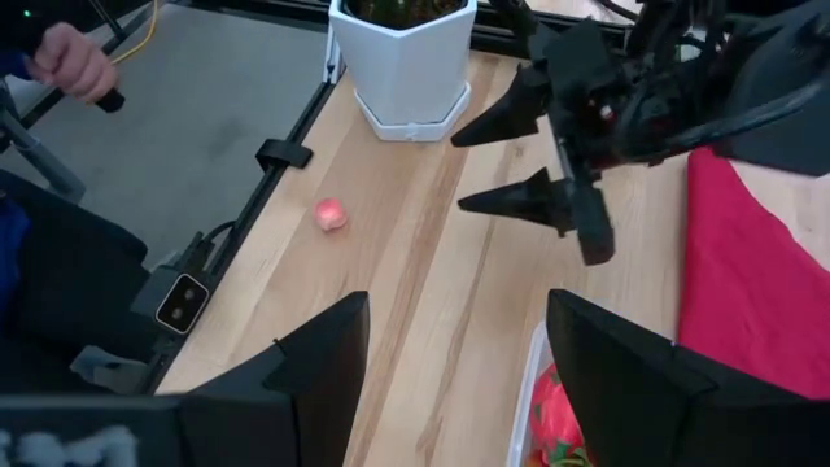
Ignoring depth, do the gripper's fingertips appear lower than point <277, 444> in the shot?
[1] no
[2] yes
1

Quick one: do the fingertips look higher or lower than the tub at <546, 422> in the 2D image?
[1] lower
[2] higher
2

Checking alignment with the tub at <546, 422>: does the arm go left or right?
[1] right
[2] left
1

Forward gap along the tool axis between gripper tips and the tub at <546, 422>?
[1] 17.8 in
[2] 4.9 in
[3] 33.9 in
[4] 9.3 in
2

